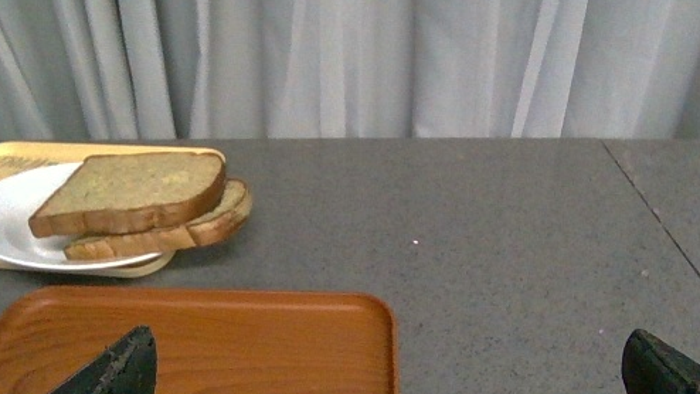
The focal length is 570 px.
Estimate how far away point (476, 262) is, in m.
0.49
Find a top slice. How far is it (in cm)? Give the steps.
Pixel: (118, 193)
Edge pixels: (48, 197), (222, 188)
Span in the image = √((222 - 48)² + (197 - 188)²) = 174 px
Real span ≈ 14.8 cm
Depth = focal length × real span / span in the image = 570 × 14.8 / 174 = 48.5 cm
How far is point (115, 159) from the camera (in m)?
0.53
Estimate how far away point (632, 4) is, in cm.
58.6
